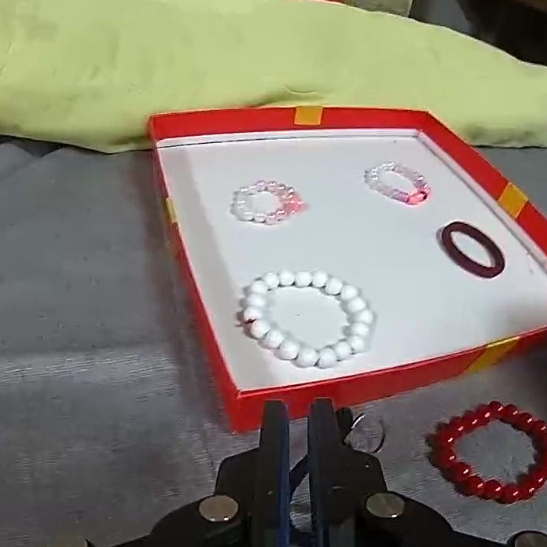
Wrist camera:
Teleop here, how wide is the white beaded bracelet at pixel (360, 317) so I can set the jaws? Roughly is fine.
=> 70 millimeters
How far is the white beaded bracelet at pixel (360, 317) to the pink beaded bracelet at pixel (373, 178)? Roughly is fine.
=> 153 millimeters
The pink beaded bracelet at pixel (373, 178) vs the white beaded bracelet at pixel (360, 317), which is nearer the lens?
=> The white beaded bracelet
